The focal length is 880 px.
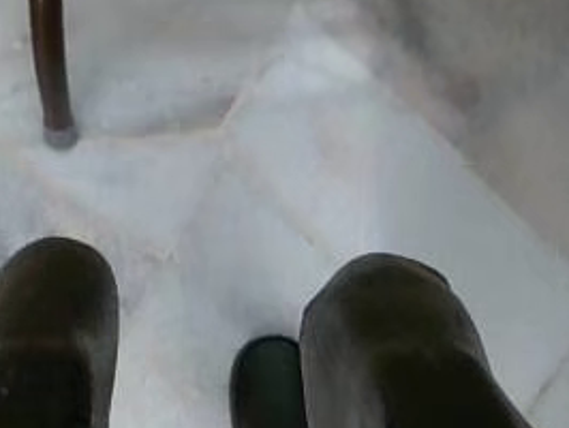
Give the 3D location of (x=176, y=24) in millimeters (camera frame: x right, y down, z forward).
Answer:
(-85, -145, 677)

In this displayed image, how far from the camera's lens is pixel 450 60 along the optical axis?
2.300 feet

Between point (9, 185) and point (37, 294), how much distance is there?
589 millimetres

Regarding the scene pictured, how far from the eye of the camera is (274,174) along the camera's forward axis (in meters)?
0.674

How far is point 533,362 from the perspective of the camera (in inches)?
26.87

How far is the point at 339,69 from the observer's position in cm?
68.9

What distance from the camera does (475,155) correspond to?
27.37 inches

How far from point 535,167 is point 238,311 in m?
0.252

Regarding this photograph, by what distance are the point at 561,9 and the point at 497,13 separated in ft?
0.162

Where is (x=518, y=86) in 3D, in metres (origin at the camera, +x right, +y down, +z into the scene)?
(0.176, -0.096, 0.705)

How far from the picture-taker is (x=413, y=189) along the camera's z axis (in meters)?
0.686

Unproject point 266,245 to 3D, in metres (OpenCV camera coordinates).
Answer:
(-0.015, 0.025, 0.667)

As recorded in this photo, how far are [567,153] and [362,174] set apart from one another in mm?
158

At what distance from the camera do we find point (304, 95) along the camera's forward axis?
0.684 m

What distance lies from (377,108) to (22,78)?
0.901 feet

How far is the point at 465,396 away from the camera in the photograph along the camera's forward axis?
77mm

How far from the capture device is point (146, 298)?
652 mm

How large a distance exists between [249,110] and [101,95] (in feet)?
0.375
